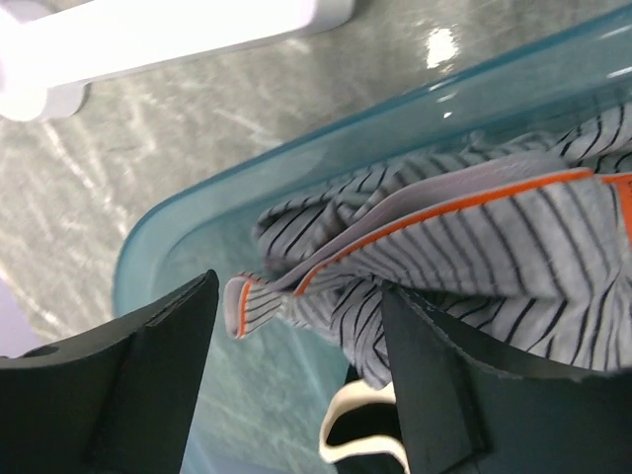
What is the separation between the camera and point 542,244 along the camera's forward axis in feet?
0.297

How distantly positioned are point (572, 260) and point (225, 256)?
0.185 m

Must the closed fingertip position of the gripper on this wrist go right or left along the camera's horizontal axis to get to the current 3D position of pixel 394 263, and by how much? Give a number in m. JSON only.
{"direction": "right", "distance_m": 0.030}

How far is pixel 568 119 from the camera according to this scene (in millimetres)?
123

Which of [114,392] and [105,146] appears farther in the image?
[105,146]

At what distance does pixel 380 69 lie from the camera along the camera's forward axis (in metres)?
0.157

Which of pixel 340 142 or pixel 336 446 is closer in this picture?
pixel 340 142

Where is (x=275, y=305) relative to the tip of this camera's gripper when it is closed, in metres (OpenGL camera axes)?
(-0.012, -0.012, -0.027)

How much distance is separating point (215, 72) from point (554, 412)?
0.610 feet

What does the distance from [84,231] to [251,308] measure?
181 mm

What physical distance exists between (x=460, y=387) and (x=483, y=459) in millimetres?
12

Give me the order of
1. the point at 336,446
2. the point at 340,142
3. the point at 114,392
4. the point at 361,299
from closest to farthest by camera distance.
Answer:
the point at 114,392 → the point at 340,142 → the point at 361,299 → the point at 336,446

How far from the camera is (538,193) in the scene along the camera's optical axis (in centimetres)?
9.0

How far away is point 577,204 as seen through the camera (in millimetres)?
90

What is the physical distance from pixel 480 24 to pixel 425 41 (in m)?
0.020

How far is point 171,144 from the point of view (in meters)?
0.212

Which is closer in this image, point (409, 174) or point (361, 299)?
point (409, 174)

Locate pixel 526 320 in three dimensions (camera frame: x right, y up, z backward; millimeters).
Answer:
(53, -20, -96)

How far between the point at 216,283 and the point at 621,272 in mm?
130

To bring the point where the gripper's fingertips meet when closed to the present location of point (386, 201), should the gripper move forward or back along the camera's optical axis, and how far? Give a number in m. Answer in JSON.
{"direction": "back", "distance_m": 0.038}

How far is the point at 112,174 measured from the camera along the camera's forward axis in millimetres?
240

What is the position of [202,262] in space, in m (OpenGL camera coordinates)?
(-0.071, -0.014, -0.245)

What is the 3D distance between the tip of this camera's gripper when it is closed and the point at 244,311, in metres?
0.032

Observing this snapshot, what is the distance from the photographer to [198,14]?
0.151 meters

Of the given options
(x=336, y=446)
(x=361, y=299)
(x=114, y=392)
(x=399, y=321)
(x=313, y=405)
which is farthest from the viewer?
(x=313, y=405)

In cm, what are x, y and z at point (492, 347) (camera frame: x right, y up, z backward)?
(3.8, -2.3, -8.3)

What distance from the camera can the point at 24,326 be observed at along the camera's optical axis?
14.75 inches
